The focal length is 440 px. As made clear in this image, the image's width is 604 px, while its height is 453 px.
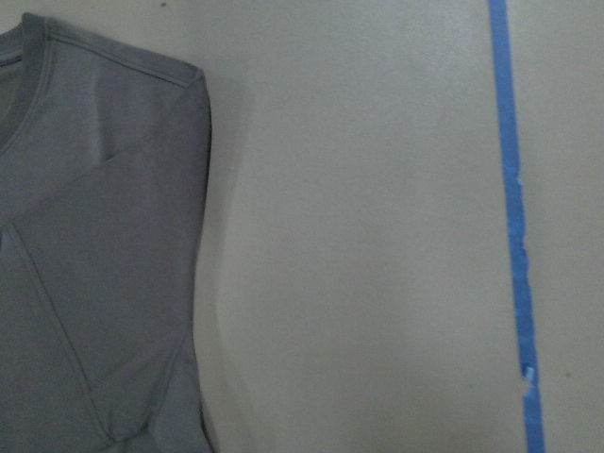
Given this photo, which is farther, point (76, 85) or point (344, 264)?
point (76, 85)

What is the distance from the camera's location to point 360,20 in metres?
0.280

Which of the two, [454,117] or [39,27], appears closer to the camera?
[454,117]

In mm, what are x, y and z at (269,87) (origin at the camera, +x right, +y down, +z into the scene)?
(-22, -92, 290)

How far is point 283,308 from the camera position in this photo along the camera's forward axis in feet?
0.936

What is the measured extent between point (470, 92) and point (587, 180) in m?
0.085

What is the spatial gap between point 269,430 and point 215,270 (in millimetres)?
111

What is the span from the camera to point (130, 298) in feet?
0.980

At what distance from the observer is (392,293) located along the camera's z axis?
0.273 metres

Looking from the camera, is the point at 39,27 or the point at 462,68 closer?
the point at 462,68

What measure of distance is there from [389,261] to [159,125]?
180 mm

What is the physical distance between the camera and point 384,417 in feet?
0.892

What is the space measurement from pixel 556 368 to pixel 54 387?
1.095ft

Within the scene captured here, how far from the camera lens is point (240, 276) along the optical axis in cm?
29.1

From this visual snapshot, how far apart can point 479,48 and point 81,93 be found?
273mm

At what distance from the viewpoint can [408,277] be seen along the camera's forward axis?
0.889 feet

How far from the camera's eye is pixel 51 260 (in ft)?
1.033

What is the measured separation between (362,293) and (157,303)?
138mm

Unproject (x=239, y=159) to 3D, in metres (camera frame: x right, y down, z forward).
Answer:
(-0.043, -0.044, 0.293)

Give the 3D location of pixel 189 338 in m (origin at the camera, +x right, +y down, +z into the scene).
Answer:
(-0.076, 0.075, 0.290)

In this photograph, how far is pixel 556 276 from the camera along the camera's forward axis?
255mm
